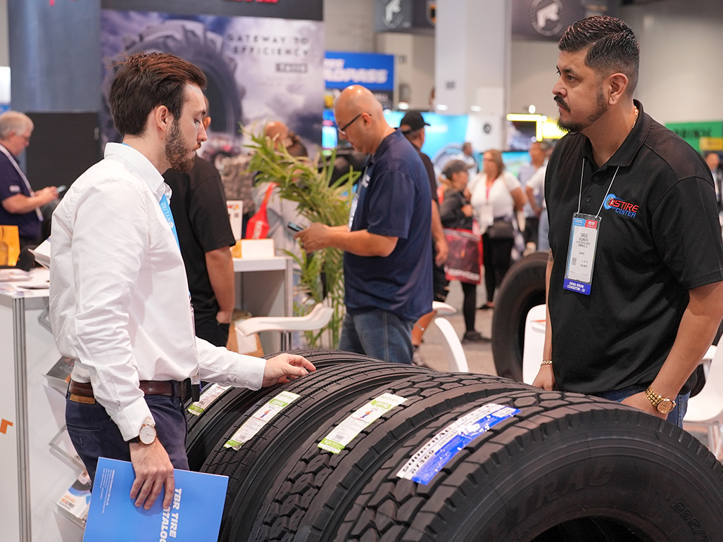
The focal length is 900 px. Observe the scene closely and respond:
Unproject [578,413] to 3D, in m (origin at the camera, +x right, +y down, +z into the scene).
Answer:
(0.36, 0.24, 1.49)

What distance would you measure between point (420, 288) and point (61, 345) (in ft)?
6.91

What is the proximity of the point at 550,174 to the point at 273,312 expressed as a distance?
2896 mm

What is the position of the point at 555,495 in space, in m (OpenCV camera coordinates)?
(0.31, 0.36, 1.45)

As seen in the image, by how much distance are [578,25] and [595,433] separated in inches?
34.6

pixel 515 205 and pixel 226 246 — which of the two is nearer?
pixel 226 246

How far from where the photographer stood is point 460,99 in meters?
15.9

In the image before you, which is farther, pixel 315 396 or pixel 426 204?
pixel 426 204

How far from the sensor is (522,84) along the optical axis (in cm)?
2028

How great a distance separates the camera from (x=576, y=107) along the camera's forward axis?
190 centimetres

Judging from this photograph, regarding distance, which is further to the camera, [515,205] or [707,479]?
[515,205]

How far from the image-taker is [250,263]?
452cm

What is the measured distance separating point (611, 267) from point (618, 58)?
0.44m

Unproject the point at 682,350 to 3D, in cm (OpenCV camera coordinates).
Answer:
(66, 16, 186)

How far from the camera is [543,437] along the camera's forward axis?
145 centimetres

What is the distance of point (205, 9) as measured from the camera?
26.2ft

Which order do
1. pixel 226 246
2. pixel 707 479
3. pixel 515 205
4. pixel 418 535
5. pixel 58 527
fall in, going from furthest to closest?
pixel 515 205 → pixel 226 246 → pixel 58 527 → pixel 707 479 → pixel 418 535

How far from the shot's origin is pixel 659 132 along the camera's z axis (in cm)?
192

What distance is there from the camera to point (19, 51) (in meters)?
9.72

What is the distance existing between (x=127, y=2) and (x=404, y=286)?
16.7ft

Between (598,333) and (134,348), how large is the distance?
980 mm

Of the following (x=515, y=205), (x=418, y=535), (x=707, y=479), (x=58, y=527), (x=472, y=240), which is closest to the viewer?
(x=418, y=535)

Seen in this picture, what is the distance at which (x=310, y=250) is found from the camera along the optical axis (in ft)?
12.7
